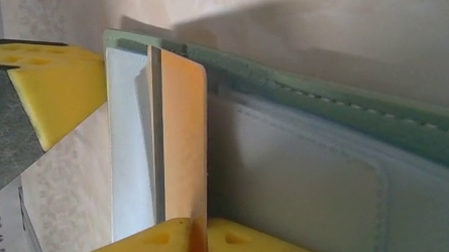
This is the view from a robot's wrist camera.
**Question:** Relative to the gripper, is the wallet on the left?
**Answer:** no

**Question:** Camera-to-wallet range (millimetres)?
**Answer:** 62

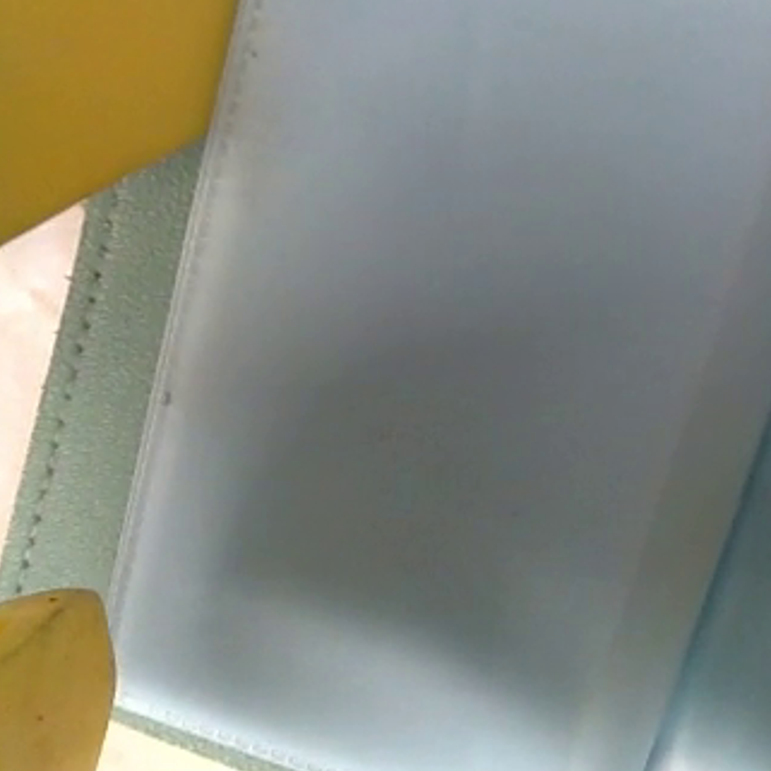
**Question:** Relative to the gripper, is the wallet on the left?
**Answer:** no

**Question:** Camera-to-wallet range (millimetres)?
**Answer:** 91

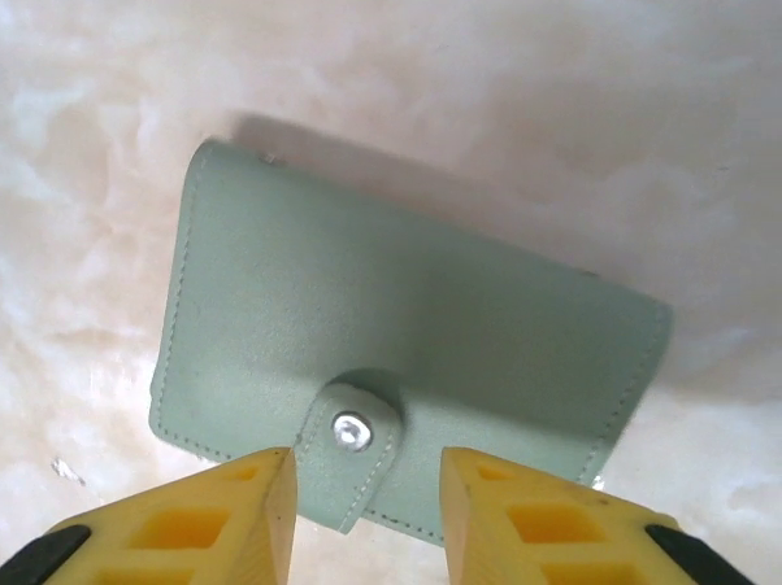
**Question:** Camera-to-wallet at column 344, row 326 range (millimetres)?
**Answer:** 110

